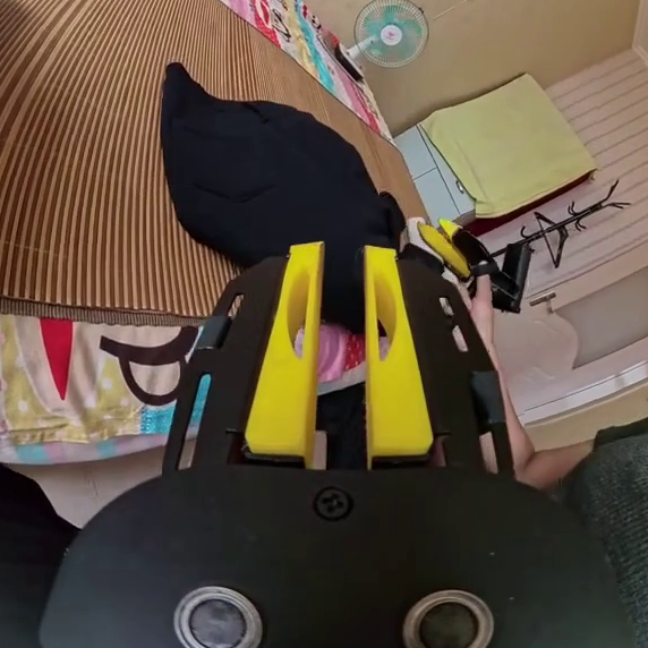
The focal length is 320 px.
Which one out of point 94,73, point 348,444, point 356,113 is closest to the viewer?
point 94,73

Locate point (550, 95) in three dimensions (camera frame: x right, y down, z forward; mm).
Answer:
(2317, -2208, 2148)

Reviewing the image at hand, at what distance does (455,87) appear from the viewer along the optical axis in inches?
84.50

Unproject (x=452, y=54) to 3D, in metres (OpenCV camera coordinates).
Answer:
(1.013, -2.081, 1.781)

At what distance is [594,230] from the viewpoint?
211.7 cm

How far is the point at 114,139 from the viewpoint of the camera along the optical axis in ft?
1.03

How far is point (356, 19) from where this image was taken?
1301 mm

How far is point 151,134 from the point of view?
0.36 metres

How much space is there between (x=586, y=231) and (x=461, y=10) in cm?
214.5

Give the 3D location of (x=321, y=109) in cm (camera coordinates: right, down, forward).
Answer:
(-2.0, -72.9, 93.1)

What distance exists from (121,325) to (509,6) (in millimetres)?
2950

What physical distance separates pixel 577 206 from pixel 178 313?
10.529 feet

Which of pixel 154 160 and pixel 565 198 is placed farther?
pixel 565 198

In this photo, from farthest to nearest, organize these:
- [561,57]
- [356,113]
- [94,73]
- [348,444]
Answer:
1. [561,57]
2. [356,113]
3. [348,444]
4. [94,73]

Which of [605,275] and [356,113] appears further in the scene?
[605,275]

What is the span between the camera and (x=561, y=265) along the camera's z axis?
2344 millimetres

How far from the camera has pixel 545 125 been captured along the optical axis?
1.98m

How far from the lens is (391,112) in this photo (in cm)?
235.1

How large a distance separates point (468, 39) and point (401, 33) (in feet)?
3.06

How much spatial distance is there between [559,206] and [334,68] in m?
2.35

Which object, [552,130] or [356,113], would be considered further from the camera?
[552,130]

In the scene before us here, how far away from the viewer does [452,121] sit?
7.654 ft

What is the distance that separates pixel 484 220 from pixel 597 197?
45.12 inches
